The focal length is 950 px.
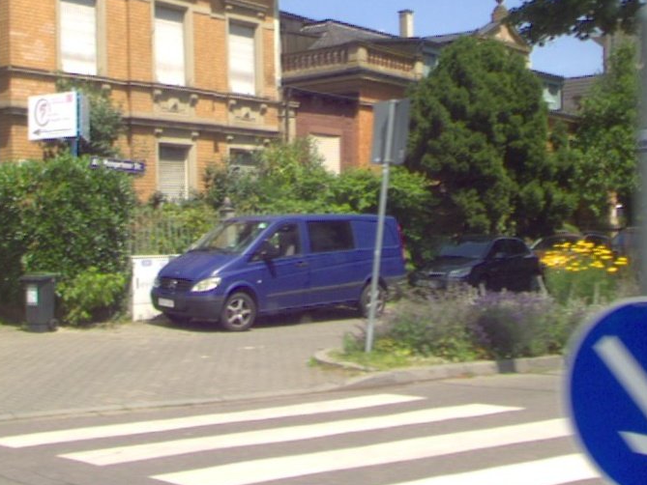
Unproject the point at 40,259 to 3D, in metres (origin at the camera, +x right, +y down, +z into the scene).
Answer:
(-4.76, 0.27, 15.55)

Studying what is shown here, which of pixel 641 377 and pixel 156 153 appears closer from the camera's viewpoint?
pixel 641 377

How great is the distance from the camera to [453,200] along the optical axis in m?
26.8

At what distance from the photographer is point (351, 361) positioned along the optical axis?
36.3 feet

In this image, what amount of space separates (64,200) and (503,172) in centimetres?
1430

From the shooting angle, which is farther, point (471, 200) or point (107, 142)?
point (471, 200)

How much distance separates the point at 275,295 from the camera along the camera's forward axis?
16.1 meters

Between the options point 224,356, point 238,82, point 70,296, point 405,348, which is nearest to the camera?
point 405,348

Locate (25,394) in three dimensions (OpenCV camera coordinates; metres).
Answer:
(-3.02, 1.48, 9.41)

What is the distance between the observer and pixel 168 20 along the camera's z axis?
22394 mm

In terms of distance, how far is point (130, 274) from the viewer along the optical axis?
54.7 feet

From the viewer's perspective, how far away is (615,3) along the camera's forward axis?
17.6m

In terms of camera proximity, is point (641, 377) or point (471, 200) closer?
point (641, 377)

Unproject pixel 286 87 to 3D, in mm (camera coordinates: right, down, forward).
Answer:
(-1166, -4615, 29163)

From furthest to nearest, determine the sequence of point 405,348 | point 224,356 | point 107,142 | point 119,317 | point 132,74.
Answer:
point 132,74, point 107,142, point 119,317, point 224,356, point 405,348

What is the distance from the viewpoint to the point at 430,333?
11502 mm

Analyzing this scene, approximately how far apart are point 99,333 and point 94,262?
1.64 m

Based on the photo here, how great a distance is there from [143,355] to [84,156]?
24.4ft

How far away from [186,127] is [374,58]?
834 cm

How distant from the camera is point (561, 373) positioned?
11.1 m

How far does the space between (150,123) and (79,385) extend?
487 inches

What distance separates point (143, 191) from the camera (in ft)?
63.7

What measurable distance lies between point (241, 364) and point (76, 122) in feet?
22.2
